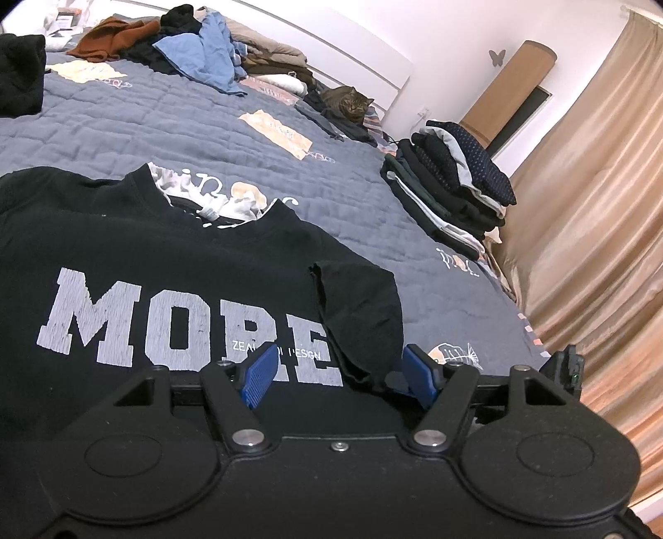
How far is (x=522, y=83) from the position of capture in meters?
1.439

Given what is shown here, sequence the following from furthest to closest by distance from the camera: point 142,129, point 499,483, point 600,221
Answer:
point 600,221, point 142,129, point 499,483

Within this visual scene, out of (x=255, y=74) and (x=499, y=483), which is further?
(x=255, y=74)

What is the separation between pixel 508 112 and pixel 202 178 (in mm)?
1906

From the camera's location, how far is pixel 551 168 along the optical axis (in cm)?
132.7

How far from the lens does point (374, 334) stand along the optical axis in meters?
0.337

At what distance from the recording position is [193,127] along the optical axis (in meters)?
0.476

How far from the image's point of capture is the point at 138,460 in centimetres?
4.6

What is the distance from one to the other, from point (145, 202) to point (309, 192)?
315 mm

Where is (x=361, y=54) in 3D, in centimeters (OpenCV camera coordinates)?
(11.8, -119.6, 138.9)

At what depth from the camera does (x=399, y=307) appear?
40.4 centimetres

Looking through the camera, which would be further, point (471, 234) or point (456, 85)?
point (456, 85)

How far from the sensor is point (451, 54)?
4.975ft

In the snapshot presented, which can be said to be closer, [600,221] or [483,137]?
[600,221]

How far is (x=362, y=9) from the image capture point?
120.8 cm

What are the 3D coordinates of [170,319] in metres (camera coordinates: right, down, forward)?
(-0.133, 0.036, 0.216)

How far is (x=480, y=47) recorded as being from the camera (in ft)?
4.939

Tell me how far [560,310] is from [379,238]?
1153 millimetres

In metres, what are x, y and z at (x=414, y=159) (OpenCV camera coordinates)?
(0.222, -0.343, 0.870)

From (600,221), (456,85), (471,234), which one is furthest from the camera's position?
(456,85)

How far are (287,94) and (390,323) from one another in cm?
112.4

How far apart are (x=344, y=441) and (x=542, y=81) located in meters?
2.267

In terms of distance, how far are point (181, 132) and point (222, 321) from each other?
1.250ft
